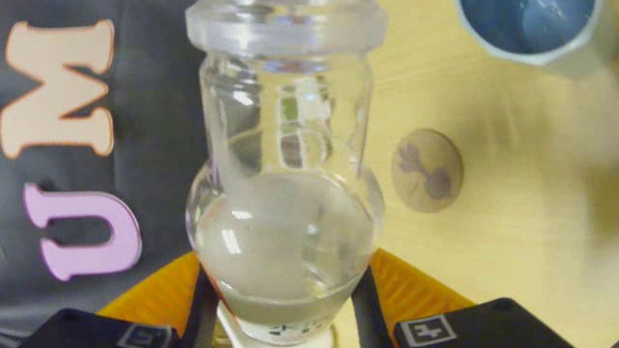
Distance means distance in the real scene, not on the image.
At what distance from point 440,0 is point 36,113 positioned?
33.39 inches

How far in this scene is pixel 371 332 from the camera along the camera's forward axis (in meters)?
0.09

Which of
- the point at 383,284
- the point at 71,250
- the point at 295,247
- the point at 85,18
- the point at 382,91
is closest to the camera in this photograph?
the point at 295,247

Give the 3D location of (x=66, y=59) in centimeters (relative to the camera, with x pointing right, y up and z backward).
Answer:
(-58.9, 29.2, -55.2)

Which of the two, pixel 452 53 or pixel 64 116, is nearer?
pixel 452 53

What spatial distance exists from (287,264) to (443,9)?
0.29 meters

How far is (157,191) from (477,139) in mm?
709

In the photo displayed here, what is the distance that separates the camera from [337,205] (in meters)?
0.09

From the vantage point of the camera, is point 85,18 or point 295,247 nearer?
point 295,247

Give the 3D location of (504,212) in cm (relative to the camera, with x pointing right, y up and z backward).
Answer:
(16.2, -4.3, -22.8)

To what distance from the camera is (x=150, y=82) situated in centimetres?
66.1

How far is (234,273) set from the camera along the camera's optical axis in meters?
0.09

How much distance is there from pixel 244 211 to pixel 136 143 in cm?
71.7

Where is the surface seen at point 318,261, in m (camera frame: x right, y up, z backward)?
(0.003, -0.030, -0.092)

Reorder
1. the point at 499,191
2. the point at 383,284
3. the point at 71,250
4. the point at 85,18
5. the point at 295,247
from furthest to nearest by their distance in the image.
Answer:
1. the point at 71,250
2. the point at 85,18
3. the point at 499,191
4. the point at 383,284
5. the point at 295,247

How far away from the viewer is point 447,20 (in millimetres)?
247

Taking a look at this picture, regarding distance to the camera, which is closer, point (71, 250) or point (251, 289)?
point (251, 289)

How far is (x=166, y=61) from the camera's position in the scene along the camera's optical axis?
2.188ft

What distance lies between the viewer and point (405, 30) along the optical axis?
300 mm

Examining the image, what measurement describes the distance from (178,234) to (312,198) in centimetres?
78.0

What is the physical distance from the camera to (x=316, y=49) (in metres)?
0.06

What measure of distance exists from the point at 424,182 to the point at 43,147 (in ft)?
2.63

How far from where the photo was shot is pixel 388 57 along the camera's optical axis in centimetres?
33.4
